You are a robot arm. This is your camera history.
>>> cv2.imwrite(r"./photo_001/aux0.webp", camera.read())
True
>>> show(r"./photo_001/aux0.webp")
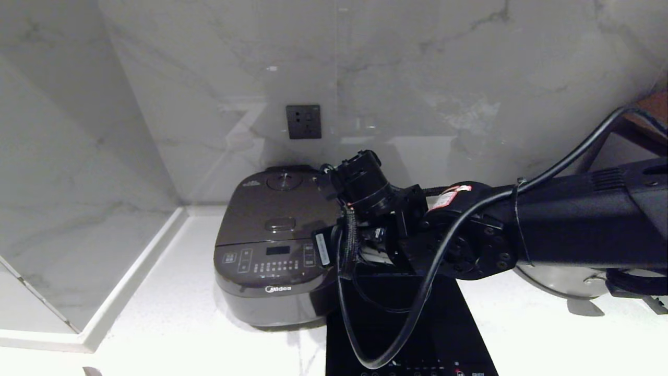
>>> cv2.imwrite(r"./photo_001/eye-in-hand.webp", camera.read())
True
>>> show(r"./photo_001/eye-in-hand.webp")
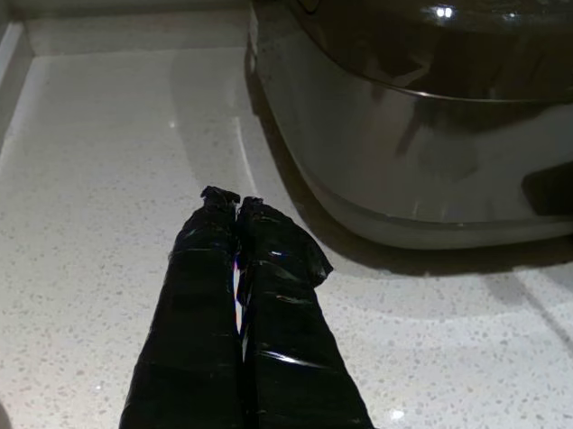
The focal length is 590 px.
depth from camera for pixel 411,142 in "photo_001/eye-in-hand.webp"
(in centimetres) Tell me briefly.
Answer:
Close to 35.0 cm.
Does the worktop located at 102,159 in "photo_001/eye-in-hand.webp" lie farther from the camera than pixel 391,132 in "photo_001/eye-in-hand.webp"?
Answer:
Yep.
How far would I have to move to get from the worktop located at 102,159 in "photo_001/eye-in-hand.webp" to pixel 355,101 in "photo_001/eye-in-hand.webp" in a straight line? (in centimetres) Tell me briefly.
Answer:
approx 23.9 cm
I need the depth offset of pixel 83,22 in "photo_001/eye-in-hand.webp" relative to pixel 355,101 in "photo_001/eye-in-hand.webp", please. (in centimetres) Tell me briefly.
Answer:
Roughly 25.6 cm farther from the camera.
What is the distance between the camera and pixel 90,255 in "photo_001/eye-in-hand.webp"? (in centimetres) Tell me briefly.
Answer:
I'd estimate 40.8 cm.
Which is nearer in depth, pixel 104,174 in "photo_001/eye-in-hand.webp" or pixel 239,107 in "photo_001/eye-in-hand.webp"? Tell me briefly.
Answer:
The closer one is pixel 104,174 in "photo_001/eye-in-hand.webp".
